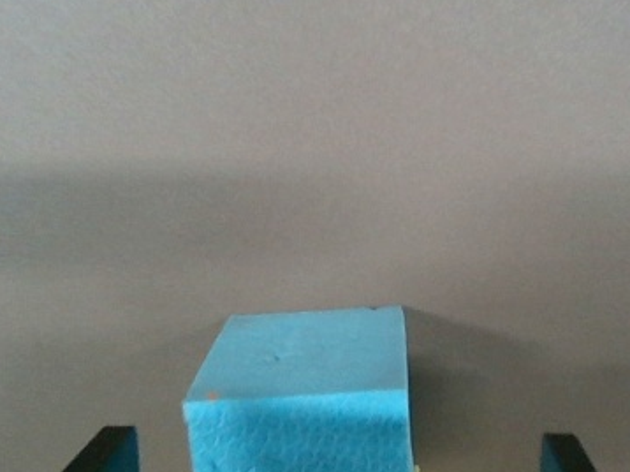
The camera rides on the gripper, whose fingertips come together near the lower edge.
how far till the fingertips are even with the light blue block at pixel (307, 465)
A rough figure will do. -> 0.01 m
